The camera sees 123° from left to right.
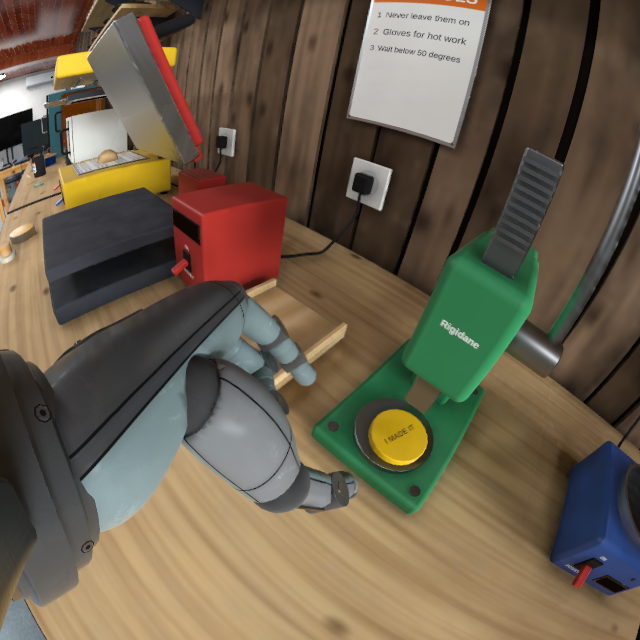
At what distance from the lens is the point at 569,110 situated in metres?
0.242

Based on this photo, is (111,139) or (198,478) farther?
(111,139)

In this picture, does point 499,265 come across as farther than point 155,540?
No

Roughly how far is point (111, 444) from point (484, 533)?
327 mm

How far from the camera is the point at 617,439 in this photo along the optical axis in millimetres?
310

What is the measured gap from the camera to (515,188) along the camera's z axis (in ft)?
0.384

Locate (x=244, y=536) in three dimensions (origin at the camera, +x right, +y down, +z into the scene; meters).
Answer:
(-0.063, 0.179, 0.196)

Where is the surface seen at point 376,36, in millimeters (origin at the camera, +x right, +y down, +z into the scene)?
(101, -507, 353)

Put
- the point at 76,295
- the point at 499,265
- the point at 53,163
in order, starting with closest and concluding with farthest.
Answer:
the point at 499,265
the point at 76,295
the point at 53,163

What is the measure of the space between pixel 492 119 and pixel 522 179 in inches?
14.12

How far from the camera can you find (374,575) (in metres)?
0.182

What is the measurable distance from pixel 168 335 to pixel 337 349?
315 mm

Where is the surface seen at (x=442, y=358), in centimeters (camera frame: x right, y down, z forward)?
(7.6, 2.4, 17.4)

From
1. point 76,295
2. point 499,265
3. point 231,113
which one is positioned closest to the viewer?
point 499,265

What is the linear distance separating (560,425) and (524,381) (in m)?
0.097

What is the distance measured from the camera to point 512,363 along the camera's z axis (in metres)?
0.422

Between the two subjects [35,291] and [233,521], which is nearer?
[233,521]

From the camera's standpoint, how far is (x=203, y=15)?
0.563 m

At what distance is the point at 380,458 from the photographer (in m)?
0.244

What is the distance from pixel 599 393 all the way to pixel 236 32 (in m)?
1.203

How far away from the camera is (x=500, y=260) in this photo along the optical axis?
13.9 centimetres

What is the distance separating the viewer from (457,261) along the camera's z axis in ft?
0.478

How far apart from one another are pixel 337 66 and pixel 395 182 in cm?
28.5
